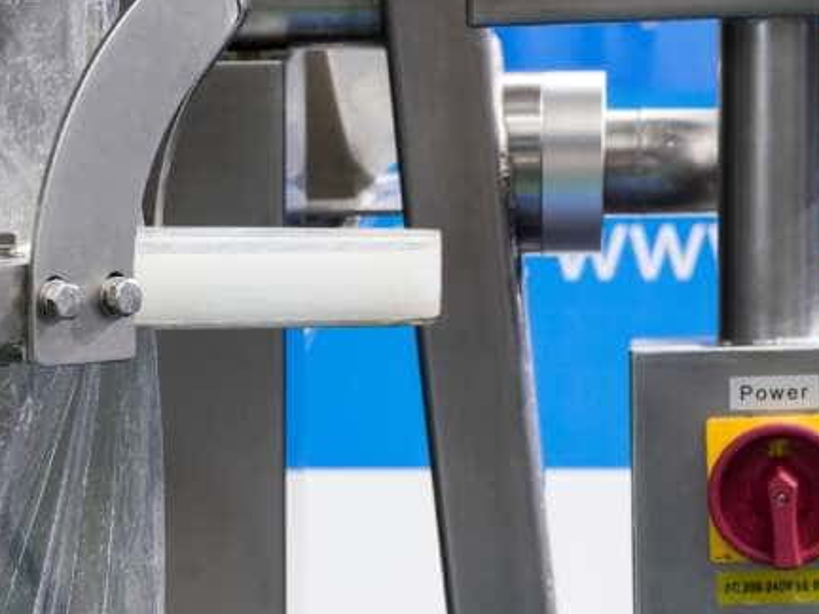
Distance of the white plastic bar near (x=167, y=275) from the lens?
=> 1.30 m
